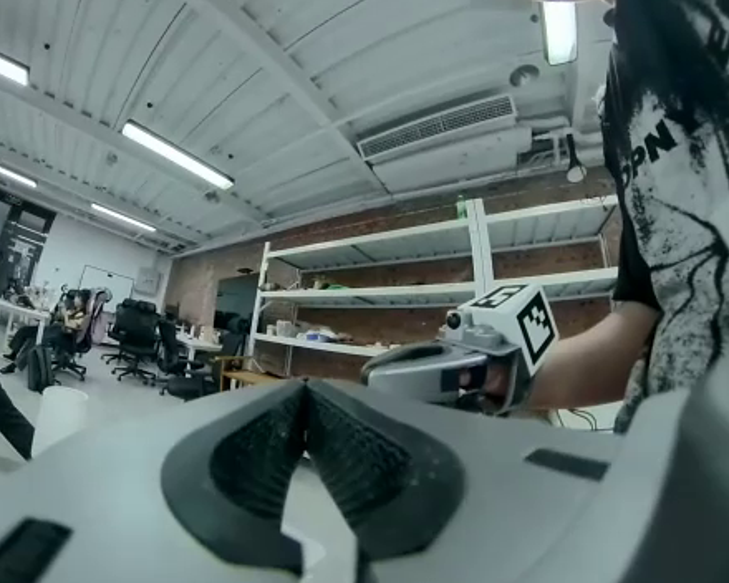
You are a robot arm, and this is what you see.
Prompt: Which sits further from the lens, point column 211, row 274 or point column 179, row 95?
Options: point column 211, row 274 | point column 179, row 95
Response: point column 211, row 274

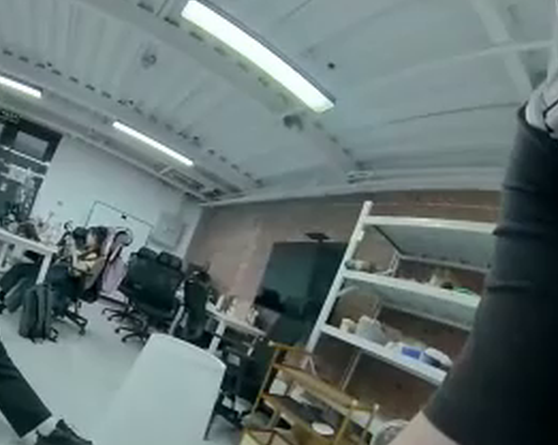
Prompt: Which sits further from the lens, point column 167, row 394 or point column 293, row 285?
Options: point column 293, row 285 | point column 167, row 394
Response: point column 293, row 285

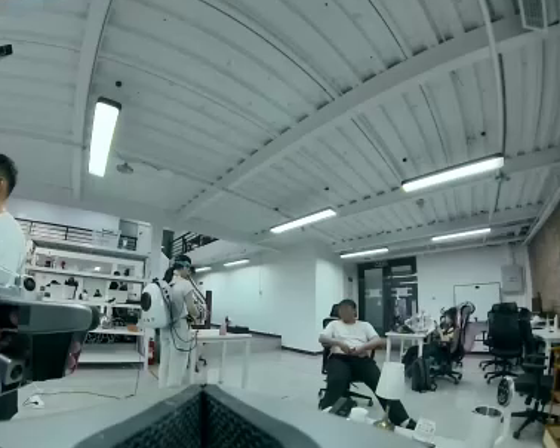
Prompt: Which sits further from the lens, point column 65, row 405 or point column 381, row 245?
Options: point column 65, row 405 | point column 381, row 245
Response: point column 381, row 245

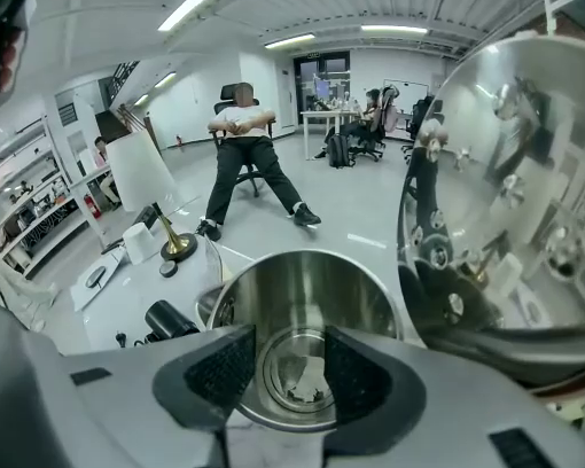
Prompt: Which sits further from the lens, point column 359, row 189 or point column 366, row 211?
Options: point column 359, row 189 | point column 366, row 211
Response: point column 359, row 189

